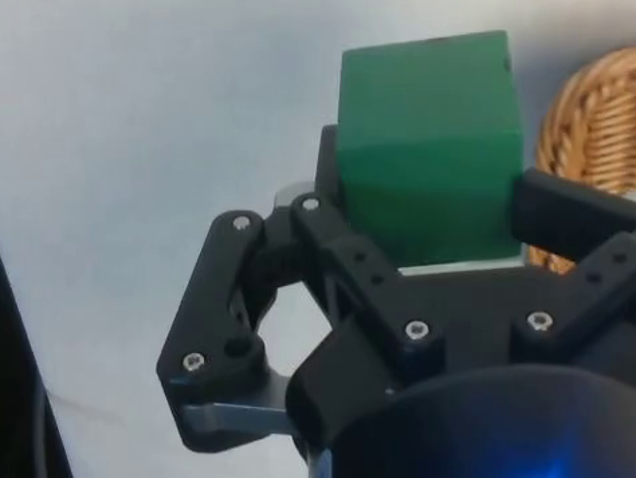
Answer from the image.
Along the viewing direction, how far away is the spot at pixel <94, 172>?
42.8 centimetres.
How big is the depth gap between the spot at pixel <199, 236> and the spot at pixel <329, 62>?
7.6 centimetres.
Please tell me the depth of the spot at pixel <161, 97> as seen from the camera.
39.4 centimetres.
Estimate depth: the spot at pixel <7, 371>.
128.1 centimetres.
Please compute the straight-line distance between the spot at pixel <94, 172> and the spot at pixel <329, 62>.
14.0 centimetres.
